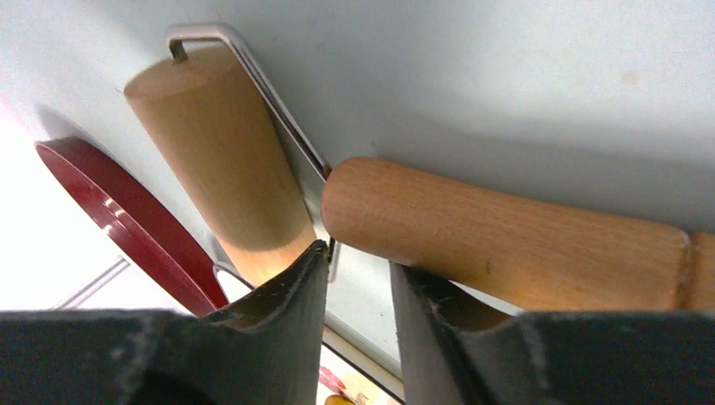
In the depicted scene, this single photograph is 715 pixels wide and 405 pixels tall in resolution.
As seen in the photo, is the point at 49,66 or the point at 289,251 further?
the point at 49,66

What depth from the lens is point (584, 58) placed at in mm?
70

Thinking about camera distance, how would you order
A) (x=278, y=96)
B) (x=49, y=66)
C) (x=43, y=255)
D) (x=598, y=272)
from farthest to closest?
(x=43, y=255)
(x=49, y=66)
(x=278, y=96)
(x=598, y=272)

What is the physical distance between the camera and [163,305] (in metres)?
0.973

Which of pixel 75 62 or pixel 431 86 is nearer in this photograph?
pixel 431 86

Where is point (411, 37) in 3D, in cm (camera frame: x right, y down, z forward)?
(1.2, -4.1, 8.8)

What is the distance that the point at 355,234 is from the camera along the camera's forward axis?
0.361 ft

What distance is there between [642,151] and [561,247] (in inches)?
1.00

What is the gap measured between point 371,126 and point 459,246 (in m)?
0.047

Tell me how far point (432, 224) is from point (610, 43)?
0.053 meters

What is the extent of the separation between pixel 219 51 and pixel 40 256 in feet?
2.805

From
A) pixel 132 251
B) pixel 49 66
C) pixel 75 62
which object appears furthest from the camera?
pixel 132 251

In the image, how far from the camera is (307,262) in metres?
0.113

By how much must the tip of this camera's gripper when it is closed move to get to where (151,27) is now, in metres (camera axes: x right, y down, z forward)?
(-0.090, -0.093, 0.005)

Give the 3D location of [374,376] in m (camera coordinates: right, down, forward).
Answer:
(0.010, 0.119, 0.249)

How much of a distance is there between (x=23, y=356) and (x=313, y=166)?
0.116 metres

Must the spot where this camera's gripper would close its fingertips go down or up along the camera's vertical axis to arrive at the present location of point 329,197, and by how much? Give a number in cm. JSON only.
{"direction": "up", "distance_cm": 1.9}

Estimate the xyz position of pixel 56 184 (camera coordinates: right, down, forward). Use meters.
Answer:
(-0.535, -0.035, 0.632)

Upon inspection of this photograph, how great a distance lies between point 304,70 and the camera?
11.7 centimetres

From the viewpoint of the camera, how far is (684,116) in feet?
0.217

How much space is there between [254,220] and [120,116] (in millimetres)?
180

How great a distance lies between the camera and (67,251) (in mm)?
776

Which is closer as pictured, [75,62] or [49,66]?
[75,62]

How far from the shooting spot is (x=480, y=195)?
3.75 inches

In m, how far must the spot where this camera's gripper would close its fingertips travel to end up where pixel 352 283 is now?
0.058

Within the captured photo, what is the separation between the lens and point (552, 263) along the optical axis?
0.269ft

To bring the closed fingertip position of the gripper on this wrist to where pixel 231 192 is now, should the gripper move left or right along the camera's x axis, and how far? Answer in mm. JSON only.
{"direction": "left", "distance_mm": 46}
